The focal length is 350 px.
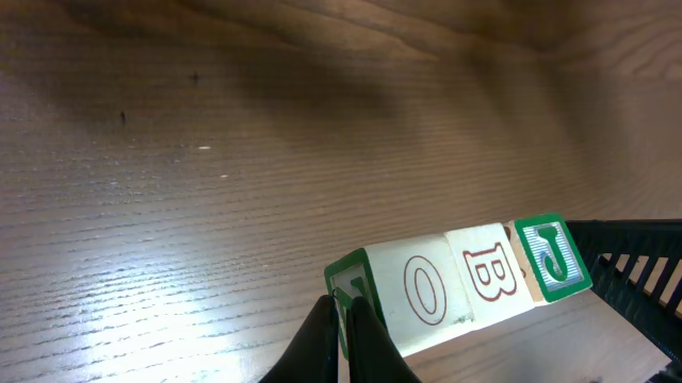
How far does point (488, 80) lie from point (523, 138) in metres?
0.068

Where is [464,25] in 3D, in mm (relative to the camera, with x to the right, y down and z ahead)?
(89, -123, 252)

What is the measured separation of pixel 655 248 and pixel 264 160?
0.174m

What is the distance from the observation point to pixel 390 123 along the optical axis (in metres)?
0.234

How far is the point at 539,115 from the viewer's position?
12.14 inches

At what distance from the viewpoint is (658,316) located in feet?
0.371

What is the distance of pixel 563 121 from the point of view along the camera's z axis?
32.6cm

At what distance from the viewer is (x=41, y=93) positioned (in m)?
0.147

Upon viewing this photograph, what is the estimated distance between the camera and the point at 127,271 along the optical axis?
17.2cm

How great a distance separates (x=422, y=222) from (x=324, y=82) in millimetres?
126

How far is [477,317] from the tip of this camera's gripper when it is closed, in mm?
39

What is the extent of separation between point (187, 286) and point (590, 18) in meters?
0.407

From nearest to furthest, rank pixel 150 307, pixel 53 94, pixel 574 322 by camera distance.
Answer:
pixel 53 94 → pixel 150 307 → pixel 574 322

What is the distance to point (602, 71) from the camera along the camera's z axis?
34.5cm

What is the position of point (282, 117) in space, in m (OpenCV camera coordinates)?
(-0.035, -0.043, 0.199)

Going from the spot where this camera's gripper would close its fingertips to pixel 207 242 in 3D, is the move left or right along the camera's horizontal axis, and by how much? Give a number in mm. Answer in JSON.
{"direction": "left", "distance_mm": 73}

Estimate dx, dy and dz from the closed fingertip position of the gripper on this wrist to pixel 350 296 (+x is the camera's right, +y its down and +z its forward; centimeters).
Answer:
(0.3, -0.4, 0.2)

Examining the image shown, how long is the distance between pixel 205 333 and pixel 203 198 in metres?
0.078

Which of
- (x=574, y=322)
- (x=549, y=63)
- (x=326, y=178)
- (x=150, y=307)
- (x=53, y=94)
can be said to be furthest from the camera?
(x=574, y=322)

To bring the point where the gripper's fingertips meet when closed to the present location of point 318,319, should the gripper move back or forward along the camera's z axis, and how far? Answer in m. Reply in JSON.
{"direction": "back", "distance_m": 0.018}

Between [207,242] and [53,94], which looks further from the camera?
[207,242]

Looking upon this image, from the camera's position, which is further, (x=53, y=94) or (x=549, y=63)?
(x=549, y=63)

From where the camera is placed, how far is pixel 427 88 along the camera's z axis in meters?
0.245

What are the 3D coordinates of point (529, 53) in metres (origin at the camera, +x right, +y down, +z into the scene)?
(0.157, -0.117, 0.289)

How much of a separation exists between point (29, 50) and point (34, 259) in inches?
3.57

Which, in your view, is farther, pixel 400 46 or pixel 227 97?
pixel 400 46

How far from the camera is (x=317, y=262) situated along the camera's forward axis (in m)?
0.223
